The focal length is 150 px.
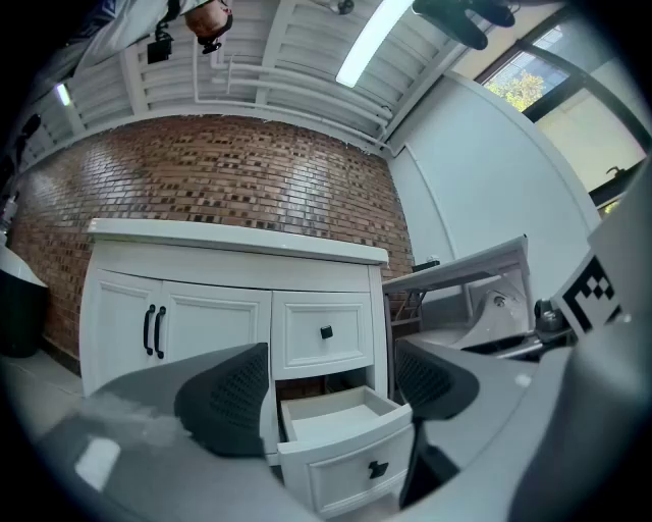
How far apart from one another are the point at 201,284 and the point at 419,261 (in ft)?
4.643

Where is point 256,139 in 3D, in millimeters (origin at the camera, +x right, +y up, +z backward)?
(-655, 1118, -1093)

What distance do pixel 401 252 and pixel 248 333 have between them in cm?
124.4

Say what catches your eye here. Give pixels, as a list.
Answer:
- open drawer (341,439)

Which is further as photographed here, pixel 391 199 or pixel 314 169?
pixel 391 199

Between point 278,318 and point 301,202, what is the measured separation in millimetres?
892

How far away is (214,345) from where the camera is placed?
288mm

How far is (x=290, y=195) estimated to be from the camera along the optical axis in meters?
1.033

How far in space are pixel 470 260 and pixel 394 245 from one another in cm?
82.9

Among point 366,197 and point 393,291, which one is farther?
point 366,197

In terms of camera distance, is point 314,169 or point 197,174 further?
point 314,169

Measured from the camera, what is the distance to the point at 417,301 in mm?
993

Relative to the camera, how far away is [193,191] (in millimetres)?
792

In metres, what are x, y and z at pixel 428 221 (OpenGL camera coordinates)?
(0.845, 0.349, -1.151)

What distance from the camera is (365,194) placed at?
129.2cm

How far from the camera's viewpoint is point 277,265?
0.401 m

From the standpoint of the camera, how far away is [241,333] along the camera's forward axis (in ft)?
1.051

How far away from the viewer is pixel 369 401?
33.8 centimetres
